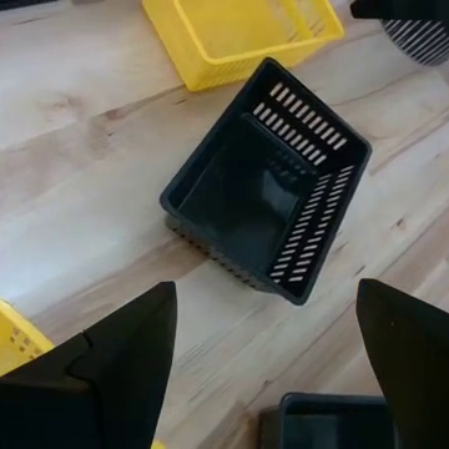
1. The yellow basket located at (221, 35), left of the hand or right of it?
Going by the photo, left.
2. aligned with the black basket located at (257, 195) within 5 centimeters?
Yes.
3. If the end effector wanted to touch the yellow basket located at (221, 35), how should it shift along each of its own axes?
You'd move 1 inch to the left, 4 inches up and 12 inches forward.
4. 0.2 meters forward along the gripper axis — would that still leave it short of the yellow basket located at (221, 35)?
Yes.
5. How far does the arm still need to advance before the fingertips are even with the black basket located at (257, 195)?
It's 9 inches.
